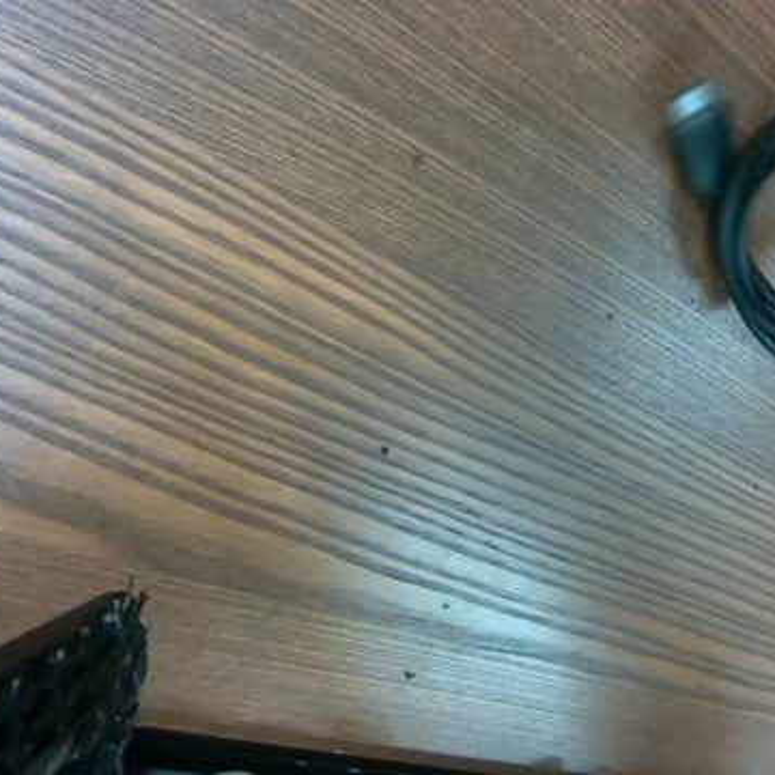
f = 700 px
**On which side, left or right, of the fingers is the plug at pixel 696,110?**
right

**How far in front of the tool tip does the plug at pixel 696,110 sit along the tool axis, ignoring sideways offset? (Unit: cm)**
19.0 cm

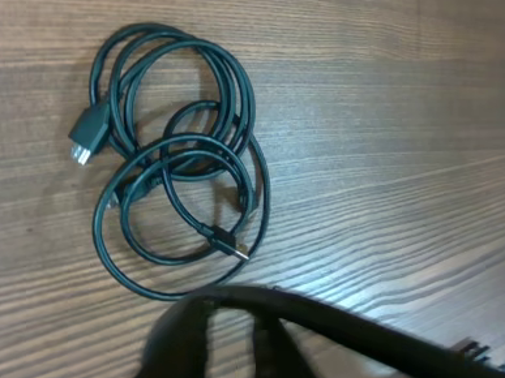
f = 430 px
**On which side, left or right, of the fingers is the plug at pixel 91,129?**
left

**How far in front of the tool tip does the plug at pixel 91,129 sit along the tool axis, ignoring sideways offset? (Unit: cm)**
17.3 cm

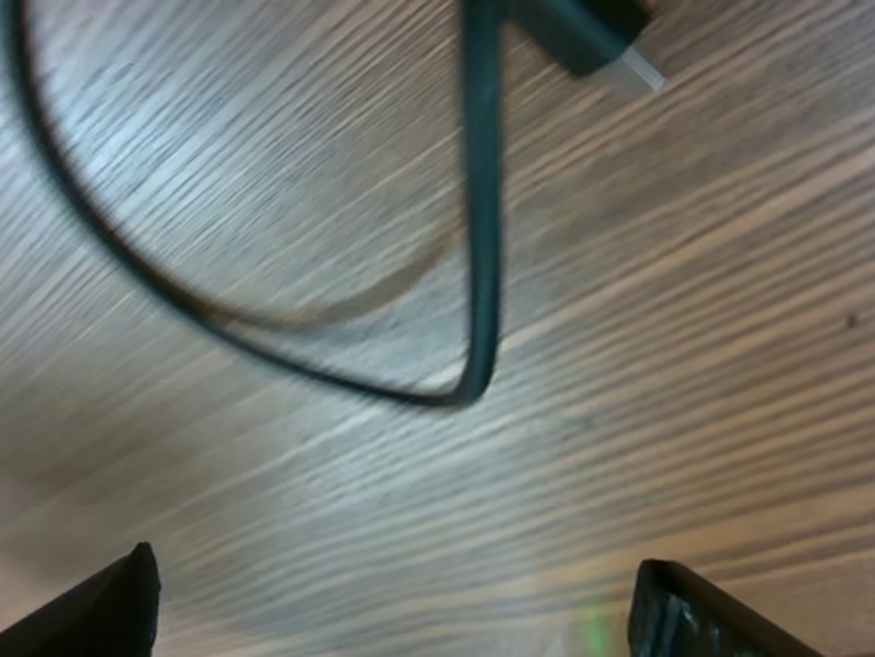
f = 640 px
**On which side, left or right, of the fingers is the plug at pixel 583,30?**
right

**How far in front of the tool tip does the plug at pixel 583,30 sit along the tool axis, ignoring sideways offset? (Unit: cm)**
6.5 cm

